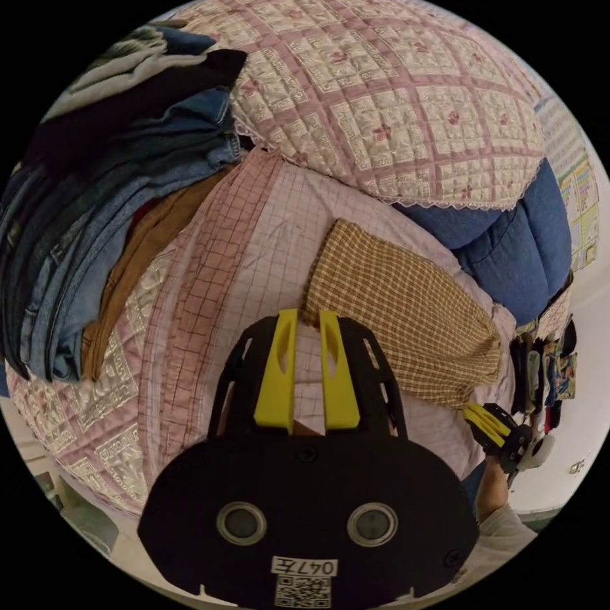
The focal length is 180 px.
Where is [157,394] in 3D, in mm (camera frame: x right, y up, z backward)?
(-221, -128, -203)

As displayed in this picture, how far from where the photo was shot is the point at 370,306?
1.245ft

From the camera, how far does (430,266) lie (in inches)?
18.27

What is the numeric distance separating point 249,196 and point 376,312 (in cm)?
37.2

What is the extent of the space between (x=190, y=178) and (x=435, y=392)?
2.391 ft

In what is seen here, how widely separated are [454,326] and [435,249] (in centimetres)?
30.4

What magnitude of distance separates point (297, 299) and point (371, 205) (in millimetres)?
385

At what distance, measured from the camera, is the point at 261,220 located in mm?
352

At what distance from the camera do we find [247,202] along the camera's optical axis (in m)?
0.350

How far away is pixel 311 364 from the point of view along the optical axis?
11.81 inches

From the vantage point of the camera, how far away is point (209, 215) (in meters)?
0.314

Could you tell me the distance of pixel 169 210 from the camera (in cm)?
28.3

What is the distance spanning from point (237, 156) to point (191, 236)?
0.225 meters

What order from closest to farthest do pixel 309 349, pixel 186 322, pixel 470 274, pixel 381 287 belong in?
pixel 186 322, pixel 309 349, pixel 381 287, pixel 470 274

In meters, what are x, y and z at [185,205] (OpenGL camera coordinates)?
(-0.244, 0.203, -0.303)

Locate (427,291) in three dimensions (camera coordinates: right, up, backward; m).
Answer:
(0.343, 0.040, -0.456)

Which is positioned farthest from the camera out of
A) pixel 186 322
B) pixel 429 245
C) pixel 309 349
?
pixel 429 245

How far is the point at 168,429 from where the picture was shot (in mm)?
189

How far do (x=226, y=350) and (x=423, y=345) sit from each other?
442mm

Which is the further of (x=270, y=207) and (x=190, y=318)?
(x=270, y=207)

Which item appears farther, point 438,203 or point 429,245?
point 429,245

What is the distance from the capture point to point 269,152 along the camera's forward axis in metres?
0.396
